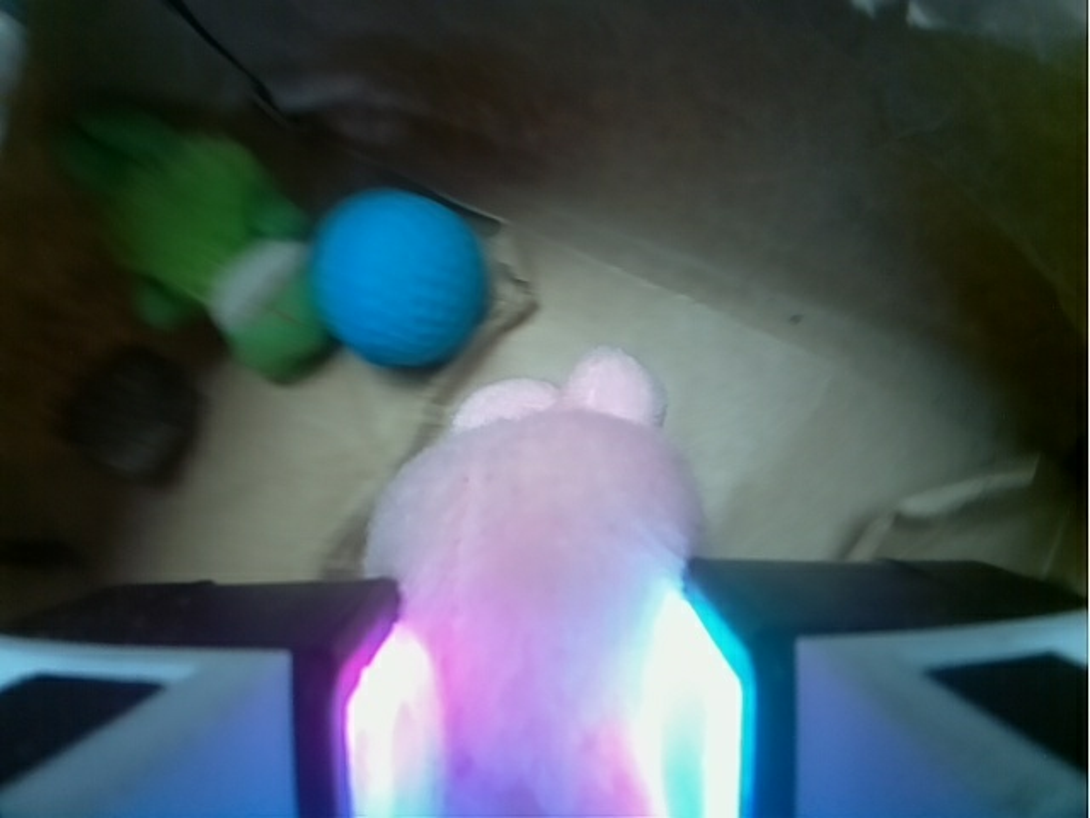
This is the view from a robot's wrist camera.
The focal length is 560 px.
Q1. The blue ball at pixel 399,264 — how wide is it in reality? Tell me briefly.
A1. roughly 39 mm

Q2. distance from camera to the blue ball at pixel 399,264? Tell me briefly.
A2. About 119 mm from the camera.

